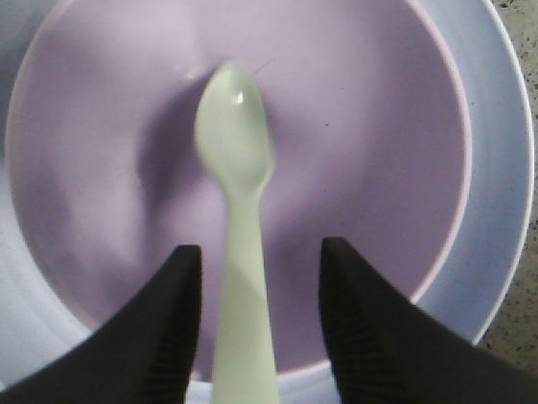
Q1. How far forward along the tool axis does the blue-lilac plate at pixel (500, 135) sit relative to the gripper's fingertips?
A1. 7.8 cm

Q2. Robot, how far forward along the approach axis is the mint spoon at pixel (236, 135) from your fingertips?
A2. 6.0 cm

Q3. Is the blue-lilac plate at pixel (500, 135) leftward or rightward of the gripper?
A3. right

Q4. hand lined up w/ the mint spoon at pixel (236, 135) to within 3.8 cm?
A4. yes

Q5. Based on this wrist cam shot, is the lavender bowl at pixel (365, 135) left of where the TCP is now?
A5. no

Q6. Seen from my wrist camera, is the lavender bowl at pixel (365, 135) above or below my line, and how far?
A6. 1.2 cm up

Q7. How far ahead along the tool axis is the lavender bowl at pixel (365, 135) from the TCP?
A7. 6.7 cm

